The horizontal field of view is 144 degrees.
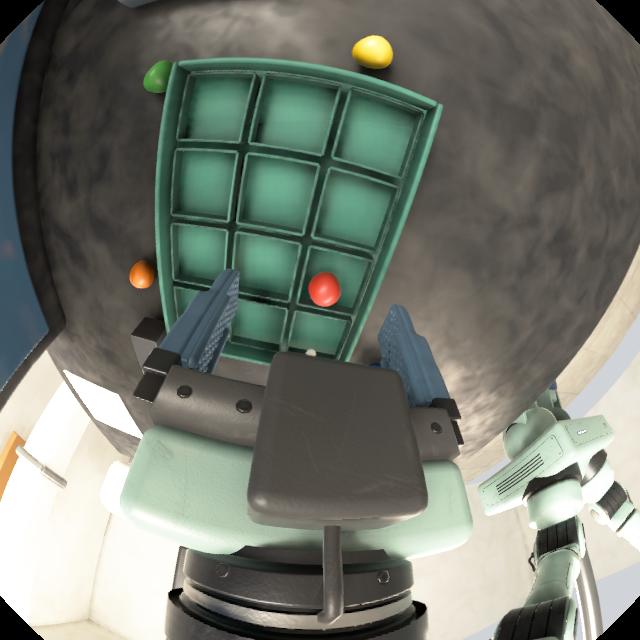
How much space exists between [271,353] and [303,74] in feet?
0.70

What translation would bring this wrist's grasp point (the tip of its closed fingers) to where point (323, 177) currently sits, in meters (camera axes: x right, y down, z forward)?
(0.006, -0.082, -0.012)

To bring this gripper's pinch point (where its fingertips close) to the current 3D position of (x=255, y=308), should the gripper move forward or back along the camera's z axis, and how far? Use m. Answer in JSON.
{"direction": "forward", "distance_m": 0.049}

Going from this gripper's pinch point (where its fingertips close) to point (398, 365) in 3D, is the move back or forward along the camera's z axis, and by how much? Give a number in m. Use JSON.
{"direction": "back", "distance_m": 0.028}

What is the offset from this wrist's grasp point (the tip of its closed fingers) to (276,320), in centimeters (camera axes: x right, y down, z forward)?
(-3.3, 1.0, 5.6)

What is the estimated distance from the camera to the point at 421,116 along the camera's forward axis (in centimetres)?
10.8

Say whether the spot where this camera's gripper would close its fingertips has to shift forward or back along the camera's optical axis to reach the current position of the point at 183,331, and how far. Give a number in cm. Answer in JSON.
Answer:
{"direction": "back", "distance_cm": 6.5}

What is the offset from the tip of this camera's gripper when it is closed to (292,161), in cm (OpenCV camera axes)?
(-1.3, -9.1, -1.8)

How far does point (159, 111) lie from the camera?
112 millimetres

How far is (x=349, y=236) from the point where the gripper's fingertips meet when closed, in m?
0.06

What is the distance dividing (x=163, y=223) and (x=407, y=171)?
0.551 feet

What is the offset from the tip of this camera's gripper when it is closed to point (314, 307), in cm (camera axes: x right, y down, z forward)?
(0.0, 0.0, 3.3)

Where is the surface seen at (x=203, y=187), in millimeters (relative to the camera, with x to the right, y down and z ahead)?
(-81, -92, 147)

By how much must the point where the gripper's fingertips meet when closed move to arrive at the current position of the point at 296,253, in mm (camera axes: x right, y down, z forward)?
(-13, -39, 20)

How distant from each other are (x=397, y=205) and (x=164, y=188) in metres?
0.15

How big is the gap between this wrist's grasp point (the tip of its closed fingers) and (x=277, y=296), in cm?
4.3

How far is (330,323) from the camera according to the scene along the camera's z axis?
0.704 ft

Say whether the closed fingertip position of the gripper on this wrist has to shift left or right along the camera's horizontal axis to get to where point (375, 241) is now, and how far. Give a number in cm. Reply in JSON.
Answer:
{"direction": "right", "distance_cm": 4.3}

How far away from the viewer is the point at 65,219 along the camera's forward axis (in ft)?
0.49

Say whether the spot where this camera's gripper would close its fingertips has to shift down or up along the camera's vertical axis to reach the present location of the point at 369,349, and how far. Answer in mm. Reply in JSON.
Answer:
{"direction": "down", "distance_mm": 37}
